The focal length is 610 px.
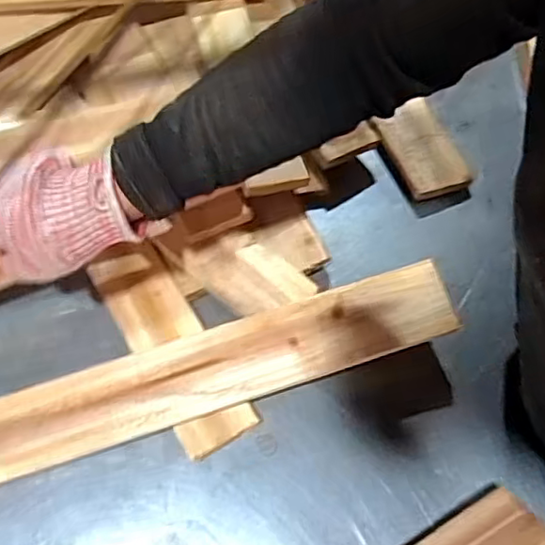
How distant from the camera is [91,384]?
1.488ft

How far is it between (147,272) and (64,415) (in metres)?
0.14

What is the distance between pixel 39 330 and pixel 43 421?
95 millimetres

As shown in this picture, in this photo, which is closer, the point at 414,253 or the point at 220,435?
the point at 220,435

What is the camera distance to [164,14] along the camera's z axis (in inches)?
23.74

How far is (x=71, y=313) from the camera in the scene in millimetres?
510

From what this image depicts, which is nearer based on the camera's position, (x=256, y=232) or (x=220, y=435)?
(x=220, y=435)

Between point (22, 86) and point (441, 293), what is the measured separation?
429 millimetres

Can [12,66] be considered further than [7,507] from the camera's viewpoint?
Yes

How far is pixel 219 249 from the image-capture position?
19.98 inches

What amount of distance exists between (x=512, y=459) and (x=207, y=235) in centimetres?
29.6

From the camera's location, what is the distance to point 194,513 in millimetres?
457

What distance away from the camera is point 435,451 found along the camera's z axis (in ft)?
1.59

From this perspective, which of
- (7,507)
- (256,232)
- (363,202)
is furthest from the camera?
(363,202)

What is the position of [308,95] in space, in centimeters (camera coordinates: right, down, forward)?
(2.1, -10.4, 35.1)

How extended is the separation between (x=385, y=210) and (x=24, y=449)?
0.37 metres

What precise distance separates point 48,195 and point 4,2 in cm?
25.1

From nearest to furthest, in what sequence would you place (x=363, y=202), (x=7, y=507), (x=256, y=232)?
(x=7, y=507) < (x=256, y=232) < (x=363, y=202)

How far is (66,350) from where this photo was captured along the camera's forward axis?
0.51 m

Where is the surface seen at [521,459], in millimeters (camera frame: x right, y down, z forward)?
(191, 142, 488)

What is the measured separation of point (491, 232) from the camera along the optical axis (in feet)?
1.89

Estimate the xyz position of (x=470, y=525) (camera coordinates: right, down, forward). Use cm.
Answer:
(12.5, 16.0, 40.3)

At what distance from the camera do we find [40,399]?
44.9cm
